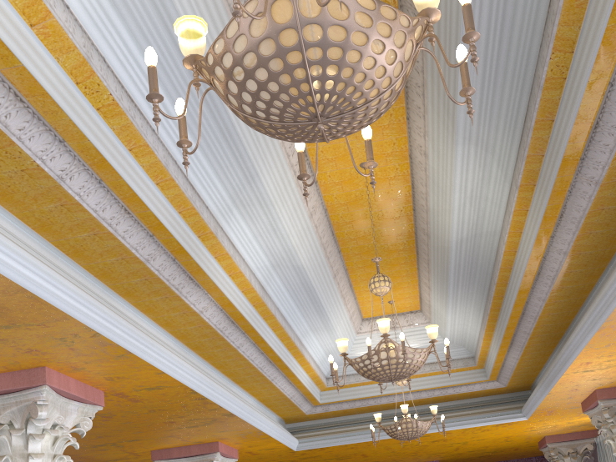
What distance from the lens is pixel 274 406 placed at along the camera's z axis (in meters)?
11.0

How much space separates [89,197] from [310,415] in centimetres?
807

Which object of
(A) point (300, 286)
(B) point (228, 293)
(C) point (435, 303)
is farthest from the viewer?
(C) point (435, 303)

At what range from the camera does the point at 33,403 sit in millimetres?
5911

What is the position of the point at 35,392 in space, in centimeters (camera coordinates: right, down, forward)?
(-226, 132, 592)

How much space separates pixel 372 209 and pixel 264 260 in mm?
1323

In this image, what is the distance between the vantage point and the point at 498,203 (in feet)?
21.6

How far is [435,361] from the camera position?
11409 mm

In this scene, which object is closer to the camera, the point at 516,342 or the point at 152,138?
the point at 152,138

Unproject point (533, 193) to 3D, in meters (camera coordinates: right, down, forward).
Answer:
(1.80, -0.30, 5.90)

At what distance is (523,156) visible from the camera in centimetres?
545

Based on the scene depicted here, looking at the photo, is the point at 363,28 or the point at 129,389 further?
the point at 129,389

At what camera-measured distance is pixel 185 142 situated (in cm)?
273

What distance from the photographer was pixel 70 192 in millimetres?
4641

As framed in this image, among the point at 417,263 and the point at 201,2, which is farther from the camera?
the point at 417,263

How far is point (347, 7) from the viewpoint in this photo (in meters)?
2.32

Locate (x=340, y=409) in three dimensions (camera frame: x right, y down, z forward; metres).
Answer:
(0.54, 2.96, 11.82)

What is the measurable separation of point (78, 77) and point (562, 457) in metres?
12.7

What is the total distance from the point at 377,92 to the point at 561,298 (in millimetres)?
5677

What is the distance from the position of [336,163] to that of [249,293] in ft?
5.04

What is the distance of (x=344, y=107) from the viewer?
2.50 m

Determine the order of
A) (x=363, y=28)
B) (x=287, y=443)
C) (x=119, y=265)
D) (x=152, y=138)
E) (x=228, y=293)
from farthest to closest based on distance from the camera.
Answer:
1. (x=287, y=443)
2. (x=228, y=293)
3. (x=119, y=265)
4. (x=152, y=138)
5. (x=363, y=28)

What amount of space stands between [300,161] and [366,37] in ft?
2.54
